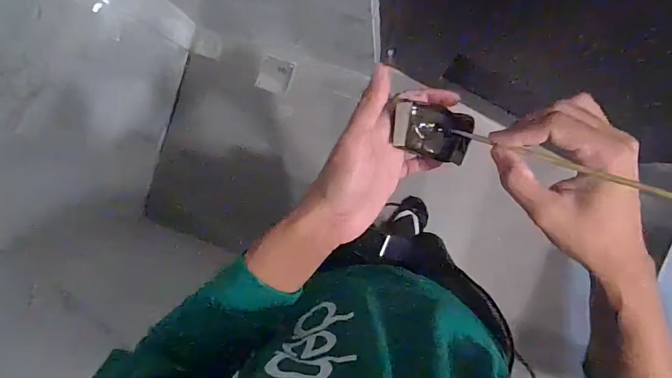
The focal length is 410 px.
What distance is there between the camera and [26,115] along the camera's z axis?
995mm

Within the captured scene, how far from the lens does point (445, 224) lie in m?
1.438

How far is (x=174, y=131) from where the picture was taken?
156.6cm

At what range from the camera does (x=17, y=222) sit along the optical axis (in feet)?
3.504

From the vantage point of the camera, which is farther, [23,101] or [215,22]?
[215,22]

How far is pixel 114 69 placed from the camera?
4.094 feet

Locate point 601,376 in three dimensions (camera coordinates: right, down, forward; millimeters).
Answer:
(240, 169, 366)

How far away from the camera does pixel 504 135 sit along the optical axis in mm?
306

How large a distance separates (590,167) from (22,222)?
4.270ft

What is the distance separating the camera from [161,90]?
1479 millimetres

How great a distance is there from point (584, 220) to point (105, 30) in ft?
4.270

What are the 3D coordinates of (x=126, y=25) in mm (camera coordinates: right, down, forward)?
(-639, -499, 1236)

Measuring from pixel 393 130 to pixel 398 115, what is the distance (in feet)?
0.042

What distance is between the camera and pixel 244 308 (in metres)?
0.361

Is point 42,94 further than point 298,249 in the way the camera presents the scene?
Yes

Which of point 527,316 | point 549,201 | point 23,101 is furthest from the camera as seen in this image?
point 527,316

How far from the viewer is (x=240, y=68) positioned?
5.126 ft

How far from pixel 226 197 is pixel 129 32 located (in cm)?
68.9

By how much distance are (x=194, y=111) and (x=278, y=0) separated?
0.522 meters

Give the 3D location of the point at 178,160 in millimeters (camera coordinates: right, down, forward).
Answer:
(-615, -111, 1588)

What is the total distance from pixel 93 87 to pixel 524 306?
1.493 m

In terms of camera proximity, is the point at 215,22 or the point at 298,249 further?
the point at 215,22

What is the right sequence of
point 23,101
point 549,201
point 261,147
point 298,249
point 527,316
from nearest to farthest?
point 549,201 → point 298,249 → point 23,101 → point 527,316 → point 261,147
